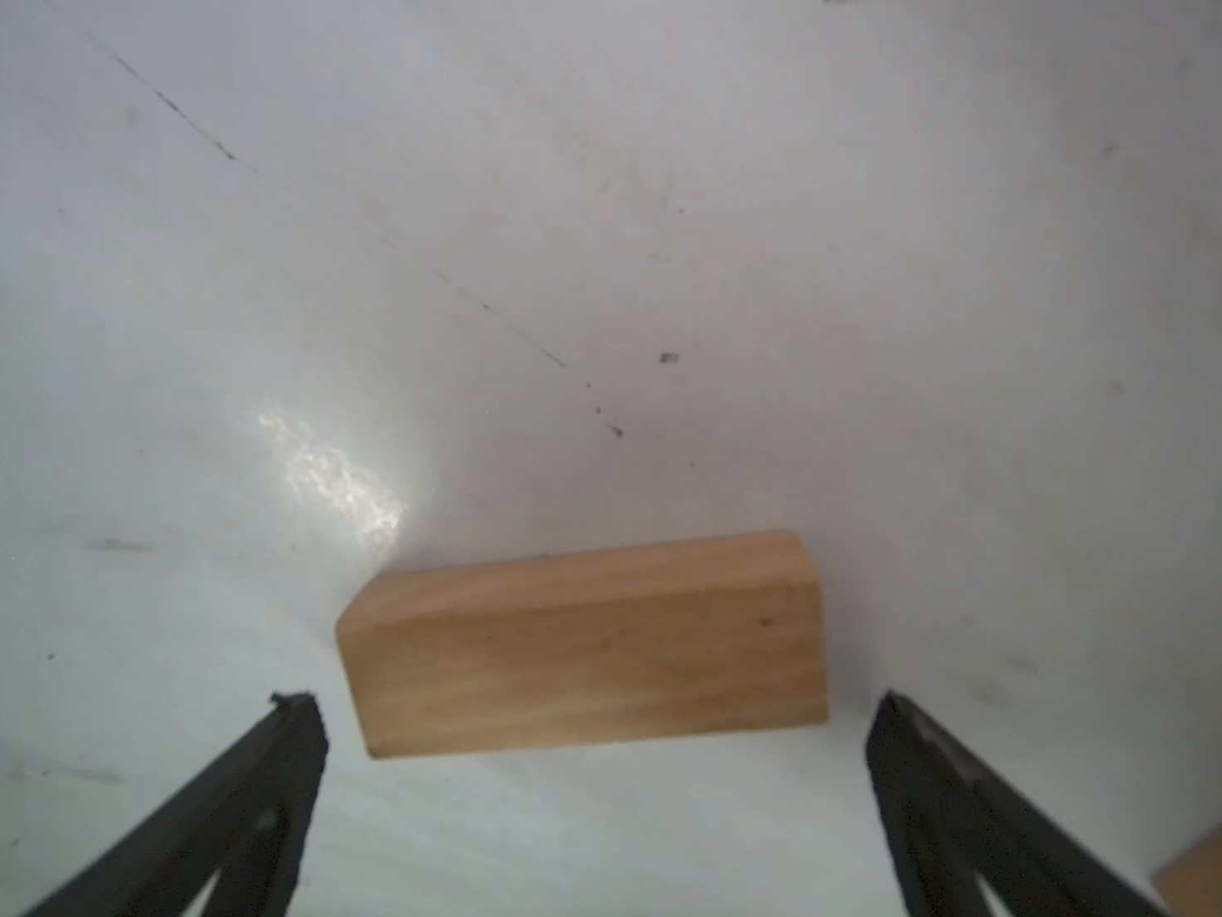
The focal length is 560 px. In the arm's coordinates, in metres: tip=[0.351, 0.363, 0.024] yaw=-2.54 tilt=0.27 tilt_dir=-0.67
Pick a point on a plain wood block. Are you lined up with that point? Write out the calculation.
Plain wood block: pixel (659, 640)
Where the gripper would land: (588, 728)
Error right in the picture ≈ 0.011 m
Error up in the picture ≈ 0.021 m
Picture right, in the arm's axes = (cos(yaw), sin(yaw)) = (cos(-2.54), sin(-2.54)) = (-0.824, -0.566)
Picture up, in the arm's axes = (-sin(yaw), cos(yaw)) = (0.566, -0.824)
Move = error right · picture right + error up · picture up = 0.011 · (-0.824, -0.566) + 0.021 · (0.566, -0.824) = (0.003, -0.024) m
Goal = tip + move = (0.351, 0.363) + (0.003, -0.024) = (0.354, 0.339) m
Distance to move = √(0.003² + (-0.024)²) = 0.024 m
Lined up (within 0.02 m)? 0.024 ≥ 0.02, so no
